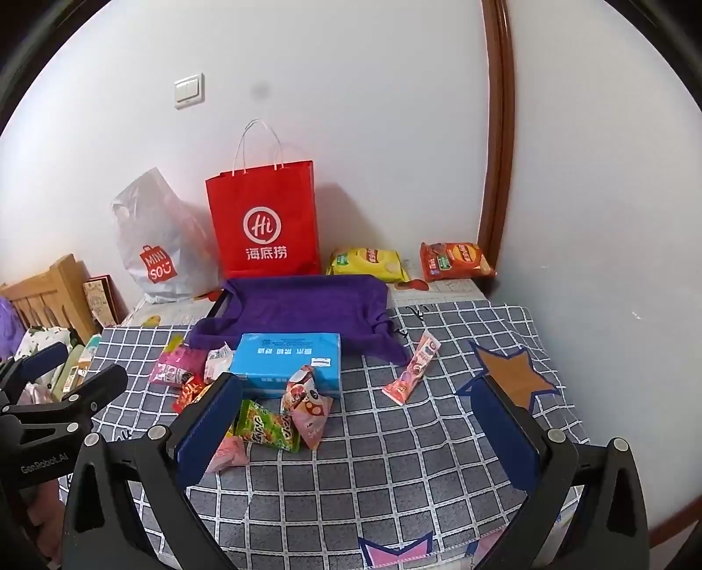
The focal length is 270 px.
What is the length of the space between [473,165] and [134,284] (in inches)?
44.41

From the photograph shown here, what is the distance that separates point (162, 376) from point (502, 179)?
0.855 metres

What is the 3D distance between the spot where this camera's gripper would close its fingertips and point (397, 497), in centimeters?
22.5

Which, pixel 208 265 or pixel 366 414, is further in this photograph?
pixel 208 265

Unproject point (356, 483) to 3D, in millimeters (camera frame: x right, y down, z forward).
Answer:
(0, 213, 257)

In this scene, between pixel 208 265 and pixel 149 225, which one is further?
pixel 208 265

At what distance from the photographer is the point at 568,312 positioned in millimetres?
428

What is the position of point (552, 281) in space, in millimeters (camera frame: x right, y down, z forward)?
(428, -36, 476)

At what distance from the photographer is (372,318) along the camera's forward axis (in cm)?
47.5

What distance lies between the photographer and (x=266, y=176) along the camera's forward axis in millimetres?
471

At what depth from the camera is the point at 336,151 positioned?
0.581 m

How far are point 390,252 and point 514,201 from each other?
1.191 feet

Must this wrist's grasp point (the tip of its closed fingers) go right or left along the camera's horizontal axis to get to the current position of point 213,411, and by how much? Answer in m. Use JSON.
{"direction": "left", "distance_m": 0.052}

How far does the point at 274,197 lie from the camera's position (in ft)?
1.634

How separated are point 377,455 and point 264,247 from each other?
0.464 metres

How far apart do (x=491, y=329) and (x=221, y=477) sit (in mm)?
515

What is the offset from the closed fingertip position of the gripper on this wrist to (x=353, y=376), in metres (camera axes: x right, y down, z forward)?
(-0.006, 0.082, 0.271)

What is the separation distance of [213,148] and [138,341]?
1.596 ft

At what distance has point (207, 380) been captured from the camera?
34.6 centimetres

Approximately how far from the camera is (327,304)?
0.553 m

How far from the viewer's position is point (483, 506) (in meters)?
0.215

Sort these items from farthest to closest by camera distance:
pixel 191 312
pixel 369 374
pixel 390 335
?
pixel 191 312, pixel 390 335, pixel 369 374

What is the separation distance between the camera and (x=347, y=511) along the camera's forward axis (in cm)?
23.0

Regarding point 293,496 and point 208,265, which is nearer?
point 293,496

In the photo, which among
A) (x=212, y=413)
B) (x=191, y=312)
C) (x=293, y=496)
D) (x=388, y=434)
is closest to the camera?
(x=212, y=413)

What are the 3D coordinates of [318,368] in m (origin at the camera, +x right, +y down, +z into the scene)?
(-0.049, 0.091, 0.341)

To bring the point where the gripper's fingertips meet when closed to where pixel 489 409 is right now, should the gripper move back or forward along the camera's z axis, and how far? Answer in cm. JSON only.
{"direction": "back", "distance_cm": 4.1}
